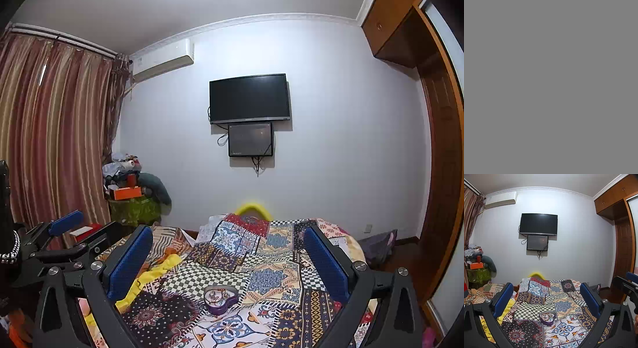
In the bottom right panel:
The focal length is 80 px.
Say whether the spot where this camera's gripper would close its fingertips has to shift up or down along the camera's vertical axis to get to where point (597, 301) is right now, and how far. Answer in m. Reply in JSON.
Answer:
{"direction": "down", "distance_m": 0.020}

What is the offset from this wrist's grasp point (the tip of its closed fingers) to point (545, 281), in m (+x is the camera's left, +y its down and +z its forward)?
(0.062, 0.223, 0.889)

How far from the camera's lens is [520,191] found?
133.7cm

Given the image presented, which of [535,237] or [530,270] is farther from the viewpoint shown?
[530,270]

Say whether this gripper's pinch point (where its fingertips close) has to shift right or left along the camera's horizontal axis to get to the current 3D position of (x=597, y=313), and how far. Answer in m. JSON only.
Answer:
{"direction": "right", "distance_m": 0.067}

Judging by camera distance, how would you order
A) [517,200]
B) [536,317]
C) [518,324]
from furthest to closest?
1. [517,200]
2. [536,317]
3. [518,324]

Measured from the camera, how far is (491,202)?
114.9 centimetres

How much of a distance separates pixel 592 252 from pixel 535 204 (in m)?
1.680

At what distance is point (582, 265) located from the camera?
173.3 cm

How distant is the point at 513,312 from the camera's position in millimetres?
400

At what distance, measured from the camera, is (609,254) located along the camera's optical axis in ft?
5.950

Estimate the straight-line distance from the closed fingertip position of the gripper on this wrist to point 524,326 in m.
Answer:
0.383

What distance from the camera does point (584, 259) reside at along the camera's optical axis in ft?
5.654

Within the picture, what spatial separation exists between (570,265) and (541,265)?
616 mm

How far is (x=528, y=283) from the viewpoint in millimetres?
789

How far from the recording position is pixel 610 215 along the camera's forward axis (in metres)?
1.456

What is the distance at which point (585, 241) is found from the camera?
1.674 m

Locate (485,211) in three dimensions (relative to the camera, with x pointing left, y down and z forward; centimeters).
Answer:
(162.4, -123.7, 127.1)

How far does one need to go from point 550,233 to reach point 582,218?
0.873 m

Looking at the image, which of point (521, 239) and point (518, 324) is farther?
point (521, 239)

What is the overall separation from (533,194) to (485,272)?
1963mm

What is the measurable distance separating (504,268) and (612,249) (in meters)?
2.752

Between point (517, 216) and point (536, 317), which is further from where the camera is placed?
point (517, 216)

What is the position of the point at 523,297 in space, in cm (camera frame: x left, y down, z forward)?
(23.4, 31.1, 63.4)

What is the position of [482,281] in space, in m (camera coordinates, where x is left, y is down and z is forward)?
(1.224, 0.377, 1.065)

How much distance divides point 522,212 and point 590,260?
182.6cm

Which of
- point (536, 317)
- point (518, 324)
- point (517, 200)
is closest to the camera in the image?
point (518, 324)
